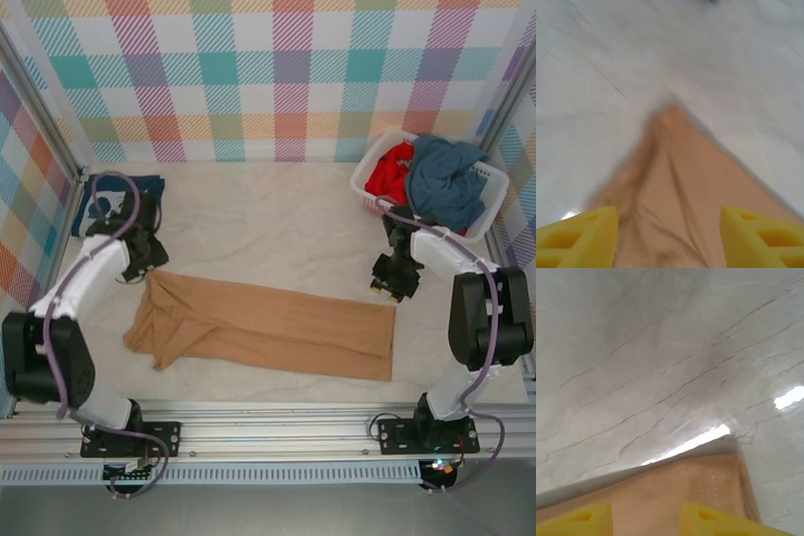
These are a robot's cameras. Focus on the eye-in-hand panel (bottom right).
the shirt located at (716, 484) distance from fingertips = 5.0 centimeters.
